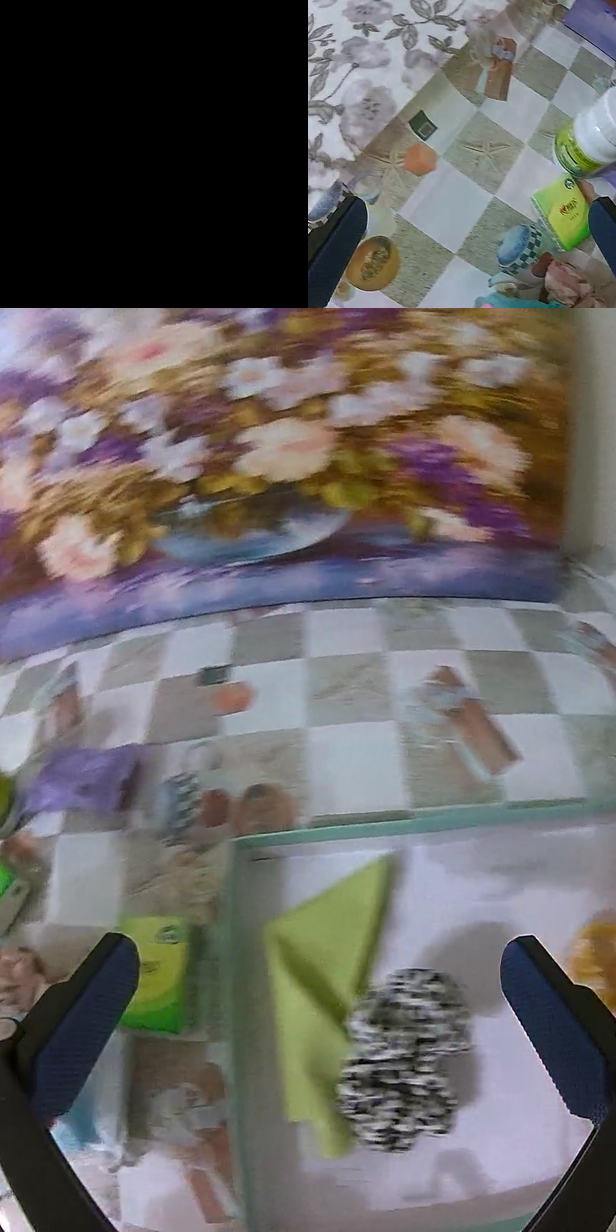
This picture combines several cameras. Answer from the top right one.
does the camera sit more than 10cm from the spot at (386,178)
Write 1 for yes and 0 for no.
1

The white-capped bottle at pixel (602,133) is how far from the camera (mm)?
198mm.

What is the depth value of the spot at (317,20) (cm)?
29.9cm.

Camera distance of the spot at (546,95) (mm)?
307mm.

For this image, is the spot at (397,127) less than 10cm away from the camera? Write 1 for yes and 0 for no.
0

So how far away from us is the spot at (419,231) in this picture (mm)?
230mm.

